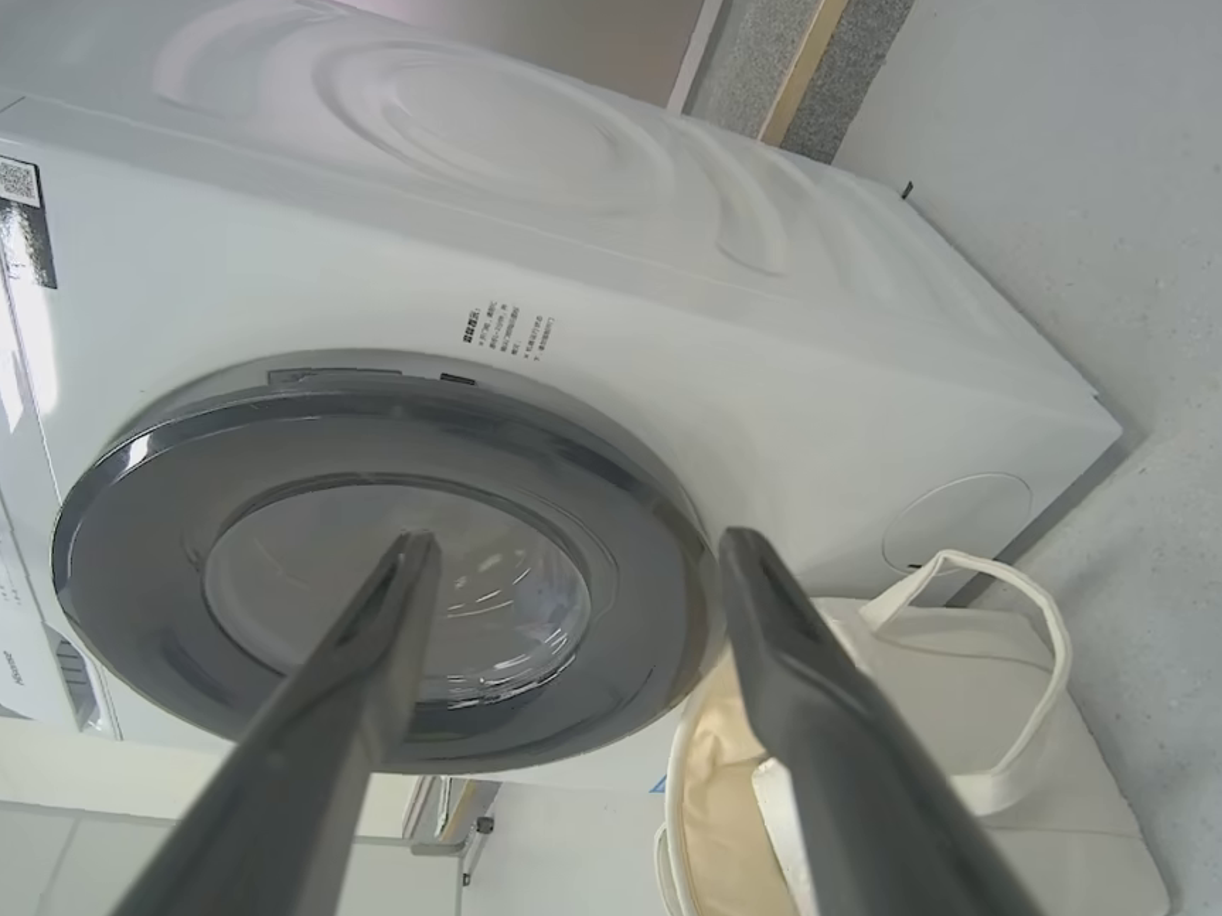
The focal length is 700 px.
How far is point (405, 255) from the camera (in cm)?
36.2
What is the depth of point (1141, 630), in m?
0.461
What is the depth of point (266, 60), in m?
0.475
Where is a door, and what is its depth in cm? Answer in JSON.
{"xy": [143, 567], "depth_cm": 47.0}
